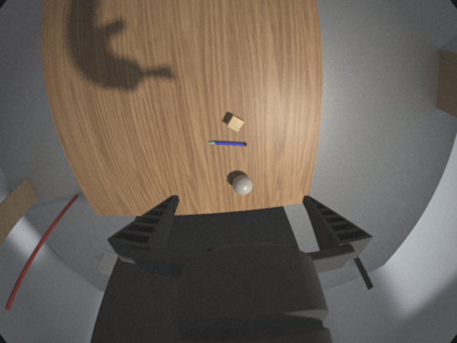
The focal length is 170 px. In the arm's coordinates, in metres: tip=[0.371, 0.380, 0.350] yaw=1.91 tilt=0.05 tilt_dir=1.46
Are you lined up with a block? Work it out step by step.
Block: at (235, 123)
Going straight down, the gripper lands at: (228, 112)
Offset right in the image ≈ 0.014 m
Offset up in the image ≈ -0.021 m
Image right, in the arm's axes = (cos(yaw), sin(yaw)) = (cos(1.91), sin(1.91)) = (-0.333, 0.943)
Image up, in the arm's axes = (-sin(yaw), cos(yaw)) = (-0.943, -0.333)
Move = offset right × image right + offset up × image up = 0.014 × (-0.333, 0.943) + (-0.021) × (-0.943, -0.333) = (0.015, 0.020) m
New position = tip + move = (0.371, 0.380) + (0.015, 0.020) = (0.386, 0.400) m
Length of the move = √(0.015² + 0.020²) = 0.025 m
Lined up (within 0.02 m)? 0.025 ≥ 0.02, so no
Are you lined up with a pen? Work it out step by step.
Pen: at (228, 143)
Going straight down, the gripper lands at: (228, 112)
Offset right in the image ≈ 0.000 m
Offset up in the image ≈ -0.082 m
Image right, in the arm's axes = (cos(yaw), sin(yaw)) = (cos(1.91), sin(1.91)) = (-0.333, 0.943)
Image up, in the arm's axes = (-sin(yaw), cos(yaw)) = (-0.943, -0.333)
Move = offset right × image right + offset up × image up = 0.000 × (-0.333, 0.943) + (-0.082) × (-0.943, -0.333) = (0.077, 0.027) m
New position = tip + move = (0.371, 0.380) + (0.077, 0.027) = (0.448, 0.407) m
Length of the move = √(0.077² + 0.027²) = 0.082 m
Lined up (within 0.02 m)? 0.082 ≥ 0.02, so no
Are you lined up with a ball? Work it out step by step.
Ball: at (242, 184)
Going straight down, the gripper lands at: (228, 112)
Offset right in the image ≈ 0.034 m
Offset up in the image ≈ -0.182 m
Image right, in the arm's axes = (cos(yaw), sin(yaw)) = (cos(1.91), sin(1.91)) = (-0.333, 0.943)
Image up, in the arm's axes = (-sin(yaw), cos(yaw)) = (-0.943, -0.333)
Move = offset right × image right + offset up × image up = 0.034 × (-0.333, 0.943) + (-0.182) × (-0.943, -0.333) = (0.160, 0.093) m
New position = tip + move = (0.371, 0.380) + (0.160, 0.093) = (0.531, 0.473) m
Length of the move = √(0.160² + 0.093²) = 0.185 m
Lined up (within 0.02 m)? 0.185 ≥ 0.02, so no
